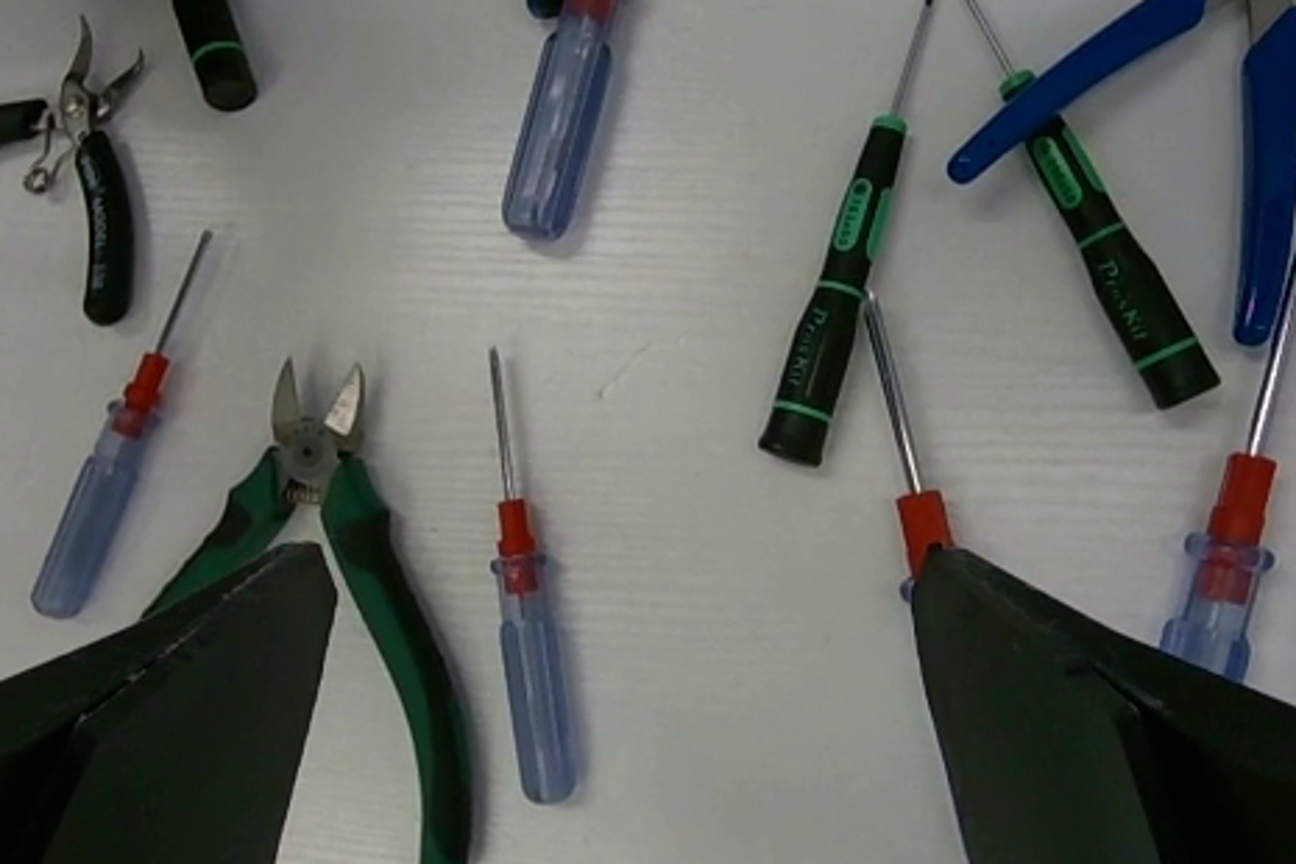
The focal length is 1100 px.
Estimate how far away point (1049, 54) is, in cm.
29.8
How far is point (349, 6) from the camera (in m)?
0.336
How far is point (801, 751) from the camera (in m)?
0.297
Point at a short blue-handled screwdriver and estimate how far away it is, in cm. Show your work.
Pixel: (528, 628)
Edges: (488, 353), (552, 800)
Size in pixels = √((552 − 488)² + (800 − 353)²) = 452 px
Real size ≈ 12.6 cm
Depth = focal length × real size / size in pixels = 1100 × 12.6 / 452 = 30.7 cm
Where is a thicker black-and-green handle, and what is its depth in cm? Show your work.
Pixel: (795, 436)
Edges: (788, 457), (889, 118)
Size in pixels = √((889 − 788)² + (457 − 118)²) = 354 px
Real size ≈ 9.6 cm
Depth = focal length × real size / size in pixels = 1100 × 9.6 / 354 = 29.8 cm
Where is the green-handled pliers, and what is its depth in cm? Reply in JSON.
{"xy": [310, 464], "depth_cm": 31.5}
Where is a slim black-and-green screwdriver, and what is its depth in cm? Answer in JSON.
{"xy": [1146, 321], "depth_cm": 27.6}
